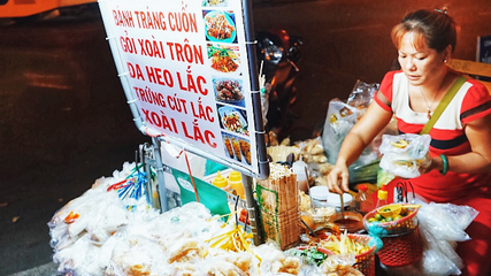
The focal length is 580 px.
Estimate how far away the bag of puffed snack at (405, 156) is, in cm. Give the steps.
Edge pixels: (379, 149), (429, 149)
Actual size: about 21.1 cm
Size in pixels = 429 - 379 = 50 px
Distance from the camera = focal length * actual size / size in pixels = 580 * 21.1 / 50 = 244.8 cm
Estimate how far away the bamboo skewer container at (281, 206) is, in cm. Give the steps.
Edge pixels: (277, 163), (284, 250)
Actual size: about 34.5 cm
Size in pixels = sqrt((284 - 277)^2 + (250 - 163)^2) = 87 px
Distance from the camera = focal length * actual size / size in pixels = 580 * 34.5 / 87 = 230.0 cm
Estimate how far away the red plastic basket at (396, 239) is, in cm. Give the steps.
Edge pixels: (393, 204), (393, 267)
Actual size: about 26.0 cm
Size in pixels = 267 - 204 = 63 px
Distance from the camera = focal length * actual size / size in pixels = 580 * 26.0 / 63 = 239.4 cm
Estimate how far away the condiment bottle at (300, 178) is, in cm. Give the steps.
Edge pixels: (297, 160), (307, 191)
Actual size: about 17.6 cm
Size in pixels = sqrt((307 - 297)^2 + (191 - 160)^2) = 33 px
Distance from the camera = focal length * actual size / size in pixels = 580 * 17.6 / 33 = 309.3 cm
